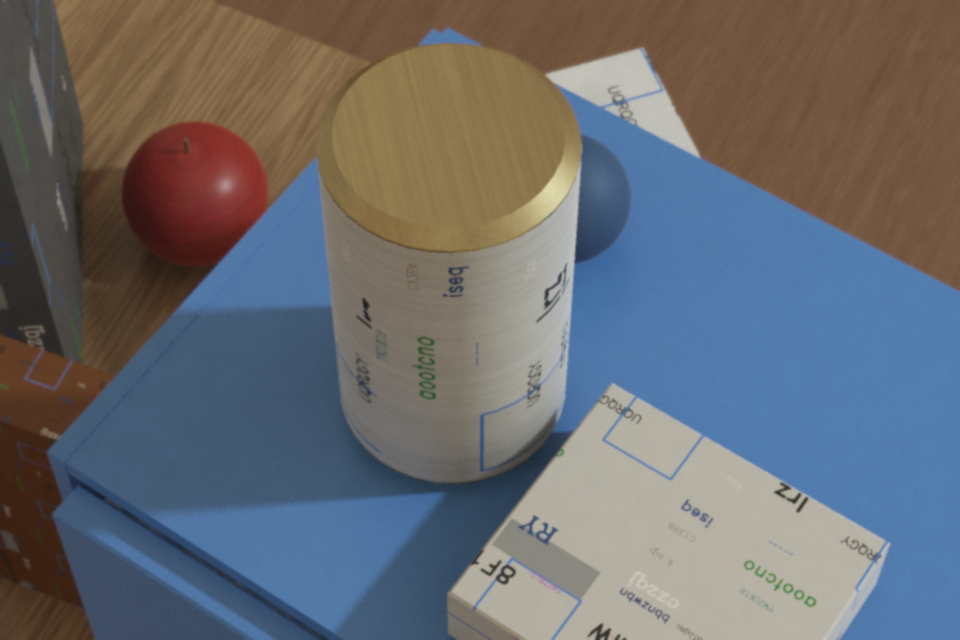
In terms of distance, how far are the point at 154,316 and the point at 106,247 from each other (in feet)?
0.179

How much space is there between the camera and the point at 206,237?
3.637 ft

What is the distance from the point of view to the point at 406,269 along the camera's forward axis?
51.9 centimetres

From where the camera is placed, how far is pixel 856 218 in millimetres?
1956

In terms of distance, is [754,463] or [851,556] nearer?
[851,556]

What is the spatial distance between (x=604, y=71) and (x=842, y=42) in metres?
1.157

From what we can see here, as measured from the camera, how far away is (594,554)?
0.567 metres

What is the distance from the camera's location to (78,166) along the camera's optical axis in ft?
3.848

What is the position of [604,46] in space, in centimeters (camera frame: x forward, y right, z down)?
(207.1, 12.2, -26.7)

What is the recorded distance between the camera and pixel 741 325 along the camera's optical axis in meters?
0.640

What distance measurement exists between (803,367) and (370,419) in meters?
0.134

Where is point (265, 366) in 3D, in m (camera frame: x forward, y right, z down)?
(0.631, -0.064, 0.014)

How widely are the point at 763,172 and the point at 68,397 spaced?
118.0cm

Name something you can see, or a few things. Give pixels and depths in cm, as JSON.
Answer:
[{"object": "box", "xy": [663, 545], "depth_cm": 56.9}]

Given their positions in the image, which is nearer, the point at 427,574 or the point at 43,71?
the point at 427,574

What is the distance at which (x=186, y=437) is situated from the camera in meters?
0.617

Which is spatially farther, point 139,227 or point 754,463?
point 139,227

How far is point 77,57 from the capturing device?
1237 mm
